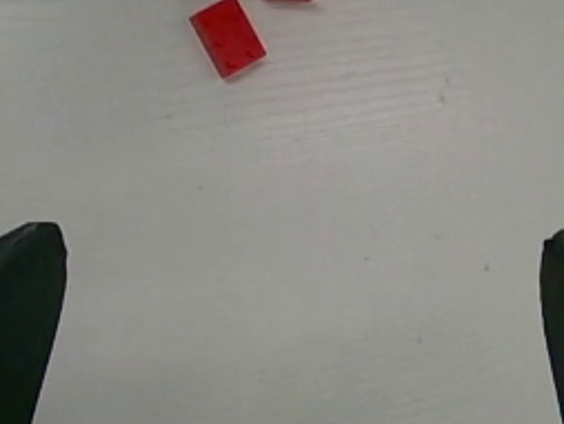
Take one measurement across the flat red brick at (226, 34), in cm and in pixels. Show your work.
Physical size ≈ 2.5 cm
Edge pixels: (210, 4), (247, 70)
Size in the image = √((247 − 210)² + (70 − 4)²) = 76 px
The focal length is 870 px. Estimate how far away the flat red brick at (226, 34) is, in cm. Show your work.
Distance from the camera = focal length × physical size ÷ size in the image = 870 × 2.5 ÷ 76 = 28.6 cm
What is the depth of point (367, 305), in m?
0.317
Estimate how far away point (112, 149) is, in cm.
28.5
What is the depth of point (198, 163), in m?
0.296
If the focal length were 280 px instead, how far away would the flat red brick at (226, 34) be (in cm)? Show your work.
Distance from the camera = focal length × physical size ÷ size in the image = 280 × 2.5 ÷ 76 = 9.2 cm
